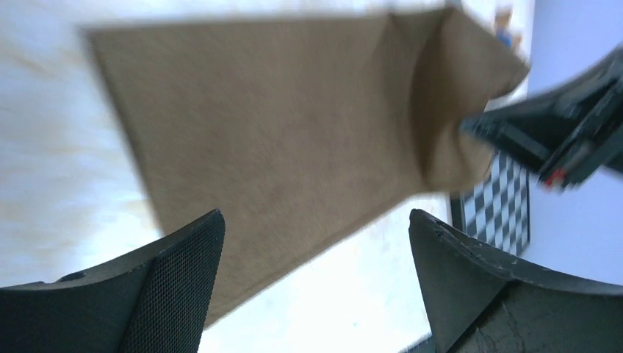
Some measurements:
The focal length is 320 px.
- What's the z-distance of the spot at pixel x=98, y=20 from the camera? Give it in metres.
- About 0.203 m.
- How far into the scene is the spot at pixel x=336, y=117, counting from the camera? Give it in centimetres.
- Its depth is about 34.4 cm.
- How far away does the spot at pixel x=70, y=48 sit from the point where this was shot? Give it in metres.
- Somewhere near 0.195 m.
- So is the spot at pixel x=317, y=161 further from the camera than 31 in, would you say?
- no
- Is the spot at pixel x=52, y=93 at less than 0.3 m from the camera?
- yes
